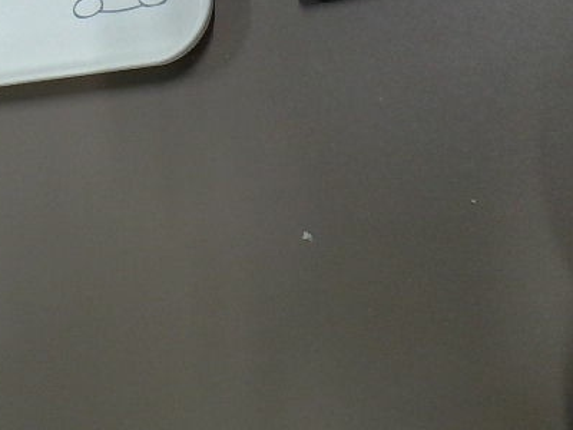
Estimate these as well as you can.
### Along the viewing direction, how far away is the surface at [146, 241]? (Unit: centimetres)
About 36.7 centimetres.

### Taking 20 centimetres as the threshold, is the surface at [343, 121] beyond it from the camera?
Yes

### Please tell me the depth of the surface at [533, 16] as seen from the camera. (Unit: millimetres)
The surface at [533, 16] sits about 321 millimetres away.

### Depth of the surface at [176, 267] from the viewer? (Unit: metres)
Depth: 0.363 metres.

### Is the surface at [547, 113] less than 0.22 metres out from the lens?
No

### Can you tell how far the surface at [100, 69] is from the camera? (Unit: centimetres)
Depth: 36.5 centimetres.

